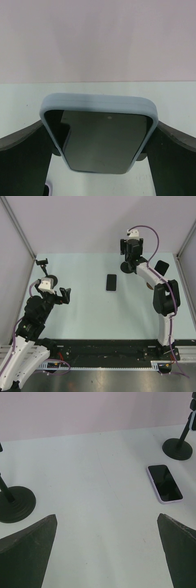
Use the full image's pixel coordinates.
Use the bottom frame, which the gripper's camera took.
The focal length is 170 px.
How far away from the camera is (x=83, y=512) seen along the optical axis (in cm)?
47.5

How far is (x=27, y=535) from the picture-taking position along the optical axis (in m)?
0.10

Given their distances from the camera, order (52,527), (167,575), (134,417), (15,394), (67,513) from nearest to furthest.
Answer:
(52,527) → (167,575) → (67,513) → (15,394) → (134,417)

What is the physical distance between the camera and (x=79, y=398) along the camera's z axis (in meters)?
0.58

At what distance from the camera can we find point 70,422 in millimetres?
644

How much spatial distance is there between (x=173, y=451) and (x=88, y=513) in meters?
0.39

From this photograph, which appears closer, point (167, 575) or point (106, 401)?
point (167, 575)

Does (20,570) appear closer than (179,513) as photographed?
Yes

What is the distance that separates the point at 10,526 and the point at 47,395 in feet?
1.33

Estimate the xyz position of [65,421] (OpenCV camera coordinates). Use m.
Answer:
(-0.116, -0.246, 0.634)

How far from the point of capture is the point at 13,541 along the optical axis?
0.292ft

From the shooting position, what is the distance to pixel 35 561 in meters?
0.11

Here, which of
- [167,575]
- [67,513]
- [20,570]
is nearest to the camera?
[20,570]

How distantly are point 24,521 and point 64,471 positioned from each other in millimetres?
192

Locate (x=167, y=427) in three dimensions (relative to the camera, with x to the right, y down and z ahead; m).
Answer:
(0.297, -0.266, 0.728)

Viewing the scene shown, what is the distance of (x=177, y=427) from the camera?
2.399 ft

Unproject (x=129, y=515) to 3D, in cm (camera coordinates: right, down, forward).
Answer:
(8.8, 7.0, 47.1)

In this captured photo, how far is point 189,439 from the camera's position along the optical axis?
0.69 m

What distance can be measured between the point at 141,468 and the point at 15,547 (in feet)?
1.75

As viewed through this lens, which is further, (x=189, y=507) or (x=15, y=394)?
(x=15, y=394)

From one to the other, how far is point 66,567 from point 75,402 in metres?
0.51

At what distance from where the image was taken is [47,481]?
53.8 centimetres

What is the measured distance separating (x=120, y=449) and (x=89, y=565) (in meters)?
0.41
